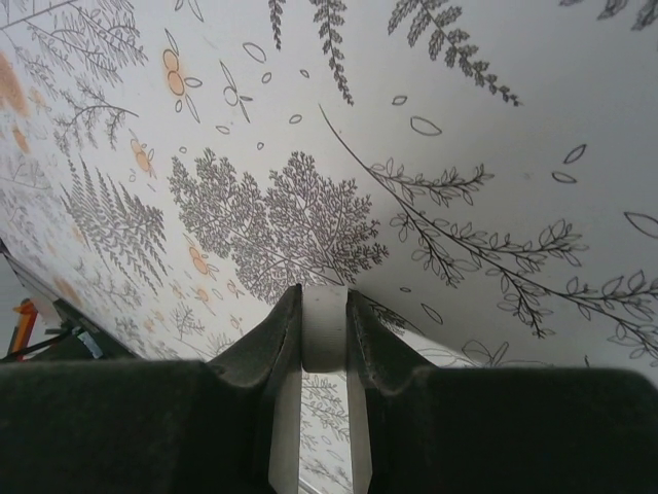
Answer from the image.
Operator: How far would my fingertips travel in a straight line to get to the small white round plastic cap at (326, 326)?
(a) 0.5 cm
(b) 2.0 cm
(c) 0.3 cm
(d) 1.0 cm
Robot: b
